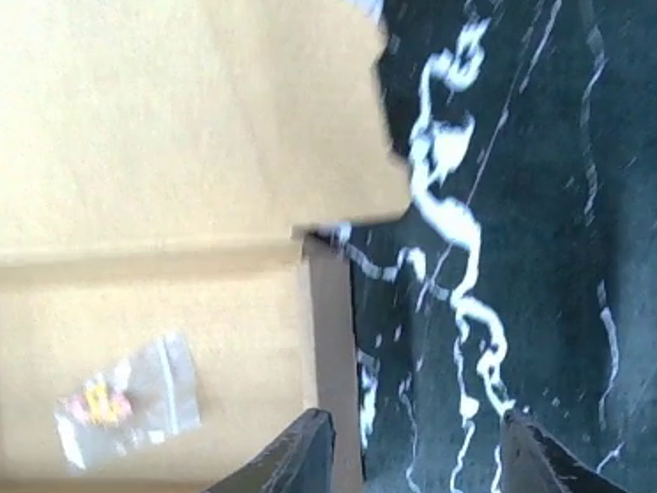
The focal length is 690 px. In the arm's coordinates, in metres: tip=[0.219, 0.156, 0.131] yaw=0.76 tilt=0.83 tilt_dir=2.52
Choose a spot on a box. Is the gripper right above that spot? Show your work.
Box: at (112, 106)
Where the gripper would land: (485, 375)
Gap right in the picture ≈ -0.093 m
Gap up in the picture ≈ 0.083 m
Picture right, in the arm's axes = (cos(yaw), sin(yaw)) = (cos(0.76), sin(0.76)) = (0.725, 0.689)
Picture up, in the arm's axes = (-sin(yaw), cos(yaw)) = (-0.689, 0.725)
Move = gap right × picture right + gap up × picture up = -0.093 × (0.725, 0.689) + 0.083 × (-0.689, 0.725) = (-0.125, -0.004) m
Goal = tip + move = (0.219, 0.156) + (-0.125, -0.004) = (0.094, 0.152) m
Distance to move = √((-0.125)² + (-0.004)²) = 0.125 m
Lined up (within 0.02 m)? 0.125 ≥ 0.02, so no
